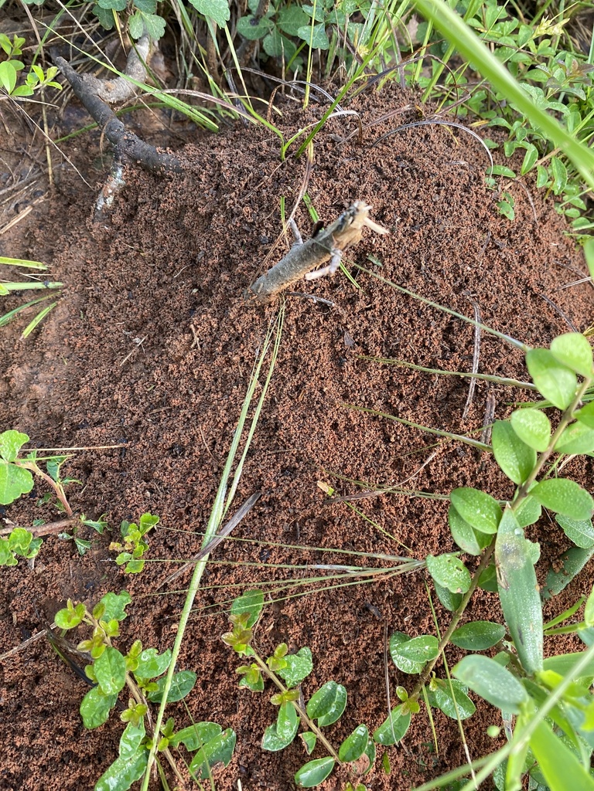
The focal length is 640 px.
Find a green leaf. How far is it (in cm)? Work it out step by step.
Position in the image: (520, 592)
Opposite edges: (505, 509), (532, 672)
Size in the image = √((532 − 505)² + (672 − 509)²) = 165 px
Real size ≈ 7.8 cm
Depth = focal length × real size / size in the image = 640 × 7.8 / 165 = 30.3 cm
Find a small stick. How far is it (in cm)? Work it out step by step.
Position in the image: (315, 252)
Opposite edges: (248, 300), (370, 208)
Size in the image = √((370 − 248)² + (300 − 208)²) = 153 px
Real size ≈ 7.7 cm
Depth = focal length × real size / size in the image = 640 × 7.7 / 153 = 32.2 cm
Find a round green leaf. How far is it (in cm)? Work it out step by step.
Position in the image: (491, 682)
Opposite edges: (460, 661), (524, 702)
Size in the image = √((524 − 460)² + (702 − 661)²) = 76 px
Real size ≈ 3.0 cm
Depth = focal length × real size / size in the image = 640 × 3.0 / 76 = 25.3 cm
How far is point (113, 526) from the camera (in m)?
0.38
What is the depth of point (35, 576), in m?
0.38
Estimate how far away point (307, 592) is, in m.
0.36
